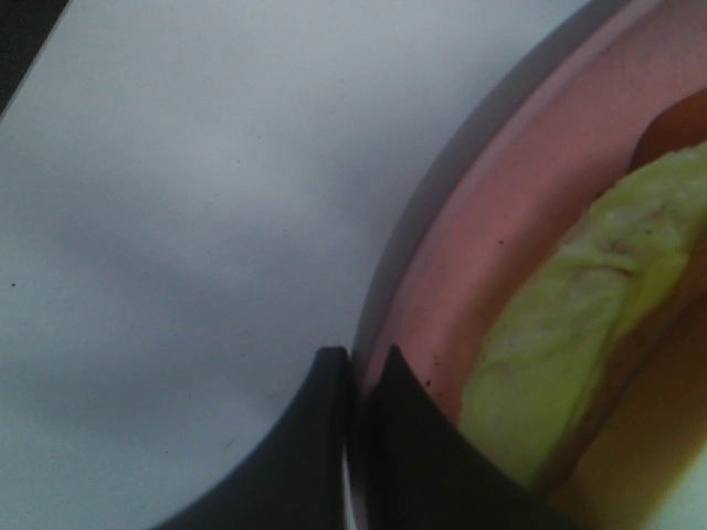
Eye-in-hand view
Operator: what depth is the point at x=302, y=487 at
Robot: 68 mm, roughly.
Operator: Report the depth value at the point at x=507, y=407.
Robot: About 125 mm from the camera.
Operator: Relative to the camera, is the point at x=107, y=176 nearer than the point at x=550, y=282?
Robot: no
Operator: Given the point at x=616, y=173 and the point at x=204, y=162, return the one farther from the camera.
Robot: Looks like the point at x=204, y=162.
